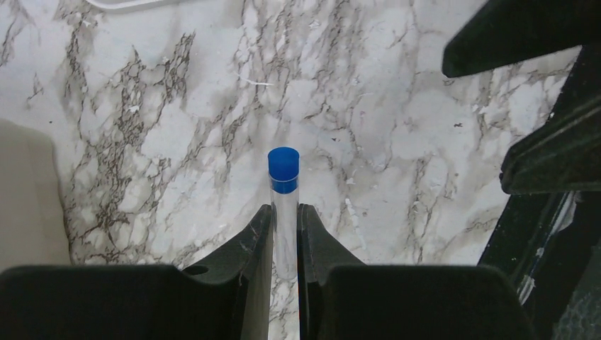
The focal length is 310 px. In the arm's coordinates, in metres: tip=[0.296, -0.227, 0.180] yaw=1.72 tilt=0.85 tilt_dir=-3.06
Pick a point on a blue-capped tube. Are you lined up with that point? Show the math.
Blue-capped tube: at (282, 157)
Spot straight below the gripper: (288, 212)
Gap right in the image: about -0.003 m
Gap up in the image: about 0.026 m
Image right, in the arm's axes = (cos(yaw), sin(yaw)) = (cos(1.72), sin(1.72)) = (-0.149, 0.989)
Image up, in the arm's axes = (-sin(yaw), cos(yaw)) = (-0.989, -0.149)
Move = gap right * image right + gap up * image up = -0.003 * (-0.149, 0.989) + 0.026 * (-0.989, -0.149) = (-0.025, -0.007) m
New position = tip + move = (0.296, -0.227) + (-0.025, -0.007) = (0.271, -0.234) m
Distance to move = sqrt((-0.025)^2 + (-0.007)^2) = 0.026 m
Lined up (within 0.02 m)? 0.026 >= 0.02, so no
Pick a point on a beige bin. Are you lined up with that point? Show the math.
Beige bin: at (34, 244)
Spot straight below the gripper: (288, 212)
Gap right in the image: about -0.195 m
Gap up in the image: about -0.039 m
Image right, in the arm's axes = (cos(yaw), sin(yaw)) = (cos(1.72), sin(1.72)) = (-0.149, 0.989)
Image up, in the arm's axes = (-sin(yaw), cos(yaw)) = (-0.989, -0.149)
Move = gap right * image right + gap up * image up = -0.195 * (-0.149, 0.989) + (-0.039) * (-0.989, -0.149) = (0.068, -0.187) m
New position = tip + move = (0.296, -0.227) + (0.068, -0.187) = (0.364, -0.414) m
Distance to move = sqrt(0.068^2 + (-0.187)^2) = 0.199 m
Lined up (within 0.02 m)? 0.199 >= 0.02, so no
